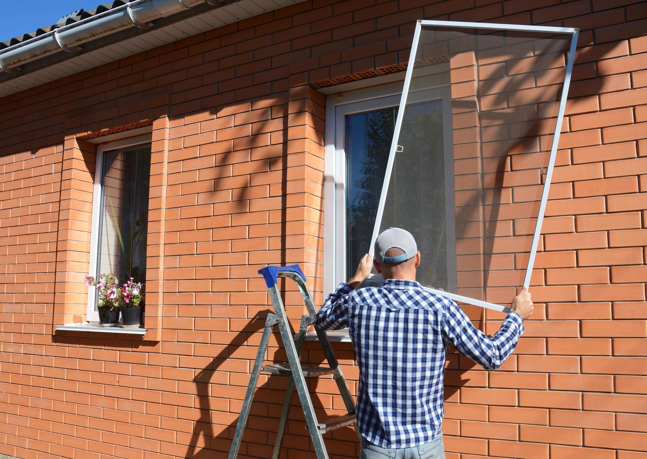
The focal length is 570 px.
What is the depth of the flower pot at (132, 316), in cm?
415.6
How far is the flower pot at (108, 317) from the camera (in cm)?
427.7
